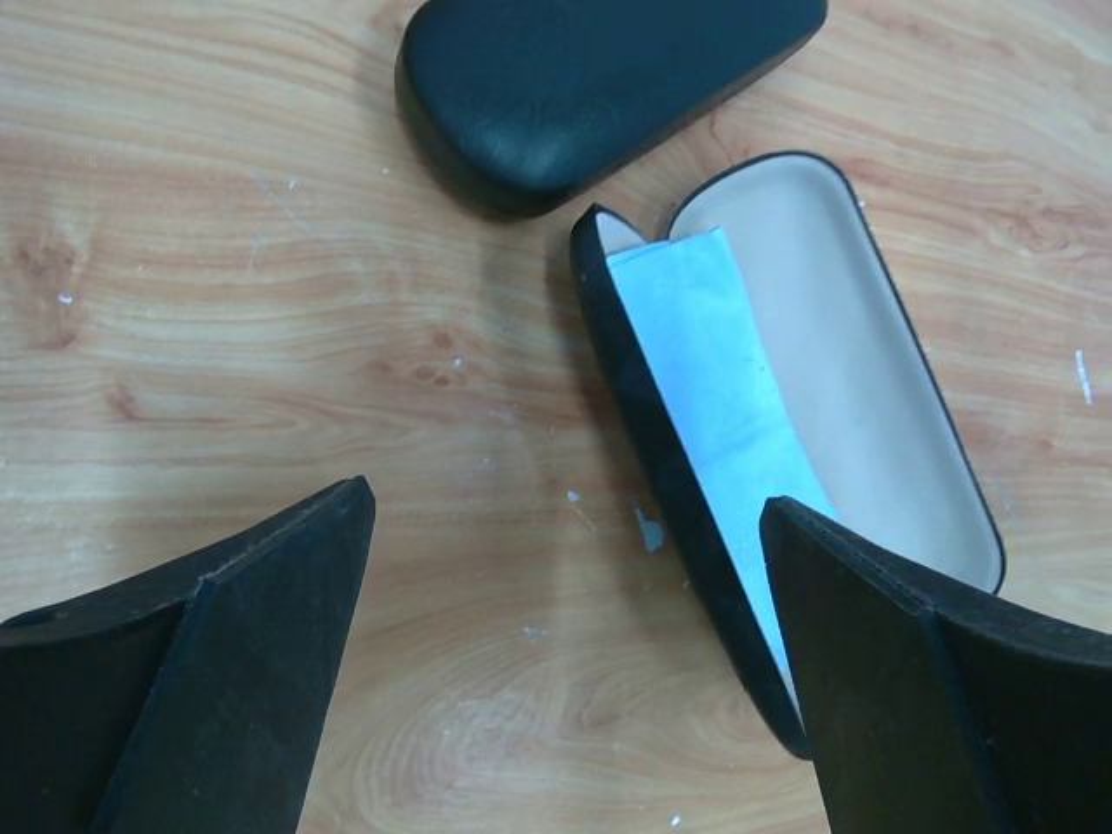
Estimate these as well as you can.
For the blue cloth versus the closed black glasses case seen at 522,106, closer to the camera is the closed black glasses case.
